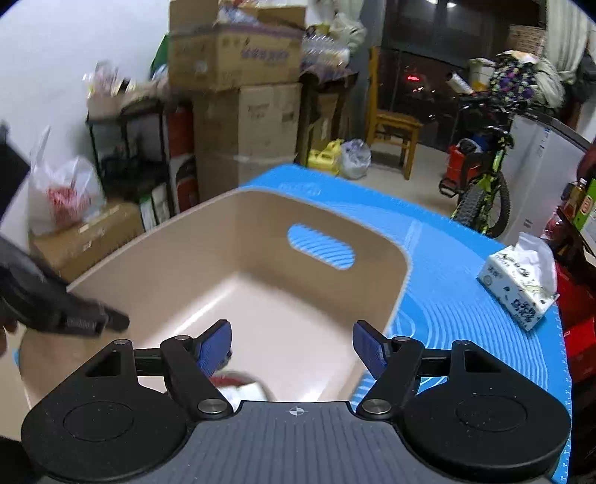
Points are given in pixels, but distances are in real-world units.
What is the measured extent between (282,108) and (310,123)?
35.1 cm

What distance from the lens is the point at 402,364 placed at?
0.076 m

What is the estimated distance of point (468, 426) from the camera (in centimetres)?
4.3

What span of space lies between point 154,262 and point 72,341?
0.355ft

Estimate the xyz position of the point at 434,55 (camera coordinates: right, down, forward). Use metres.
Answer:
(1.407, -2.119, 1.999)

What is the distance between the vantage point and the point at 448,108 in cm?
230.8

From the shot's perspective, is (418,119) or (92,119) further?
(418,119)

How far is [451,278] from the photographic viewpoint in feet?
1.278

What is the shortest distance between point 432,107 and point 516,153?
1615mm

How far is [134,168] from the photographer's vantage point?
2.996 ft

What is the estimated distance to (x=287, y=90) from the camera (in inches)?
37.80

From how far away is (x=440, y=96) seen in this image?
7.439 ft

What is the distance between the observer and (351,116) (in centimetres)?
198.7

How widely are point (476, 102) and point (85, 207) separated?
164.9 cm

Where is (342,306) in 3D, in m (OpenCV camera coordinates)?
(0.051, 0.049, 0.305)

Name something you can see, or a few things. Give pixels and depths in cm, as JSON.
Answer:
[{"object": "tissue pack", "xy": [519, 280], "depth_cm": 31.7}, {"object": "bicycle", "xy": [480, 178], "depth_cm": 82.2}, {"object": "beige bin", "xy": [394, 268], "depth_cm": 23.9}]

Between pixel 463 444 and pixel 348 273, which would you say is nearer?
pixel 463 444

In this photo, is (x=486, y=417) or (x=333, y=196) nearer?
(x=486, y=417)
